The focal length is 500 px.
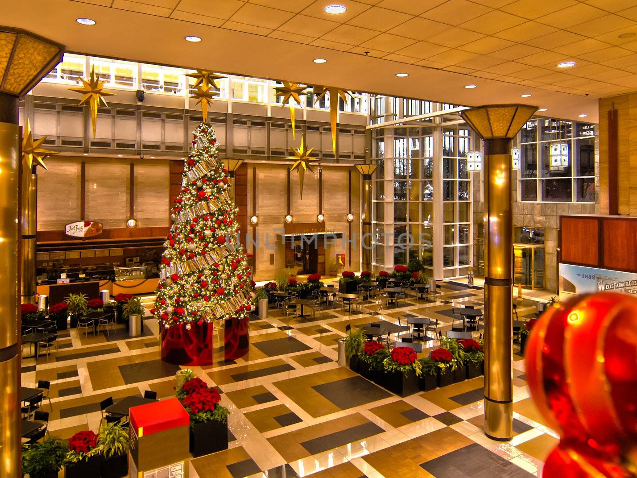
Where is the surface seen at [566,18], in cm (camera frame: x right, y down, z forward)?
(205, -182, 406)

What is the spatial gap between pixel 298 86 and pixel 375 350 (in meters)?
8.13

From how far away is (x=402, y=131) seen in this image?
2305 cm

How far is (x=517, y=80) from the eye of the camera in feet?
20.5

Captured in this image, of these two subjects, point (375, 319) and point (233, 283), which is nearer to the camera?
point (233, 283)

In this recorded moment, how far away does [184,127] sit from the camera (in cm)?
1966

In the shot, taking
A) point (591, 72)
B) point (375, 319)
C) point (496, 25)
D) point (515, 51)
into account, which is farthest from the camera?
point (375, 319)

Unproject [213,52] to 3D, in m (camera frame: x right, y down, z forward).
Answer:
(-1.09, -1.94, 5.20)

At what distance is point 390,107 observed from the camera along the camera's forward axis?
75.7ft

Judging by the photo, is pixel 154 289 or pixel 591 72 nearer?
pixel 591 72

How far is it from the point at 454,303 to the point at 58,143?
48.9 feet

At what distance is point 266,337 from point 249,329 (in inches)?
24.1

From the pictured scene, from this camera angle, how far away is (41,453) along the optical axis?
5.96 metres

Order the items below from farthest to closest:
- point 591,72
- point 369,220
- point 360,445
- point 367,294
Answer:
point 369,220 → point 367,294 → point 360,445 → point 591,72

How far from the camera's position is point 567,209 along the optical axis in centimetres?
1845

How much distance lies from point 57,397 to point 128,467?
12.0 feet

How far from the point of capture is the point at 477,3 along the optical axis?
12.5 feet

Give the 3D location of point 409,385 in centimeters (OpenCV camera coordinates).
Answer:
(170, 273, 922)

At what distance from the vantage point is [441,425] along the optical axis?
7893mm

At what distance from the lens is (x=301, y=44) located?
16.1ft

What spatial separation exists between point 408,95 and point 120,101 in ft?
47.0

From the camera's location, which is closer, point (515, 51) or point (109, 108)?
point (515, 51)

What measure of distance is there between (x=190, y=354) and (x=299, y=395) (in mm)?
2993
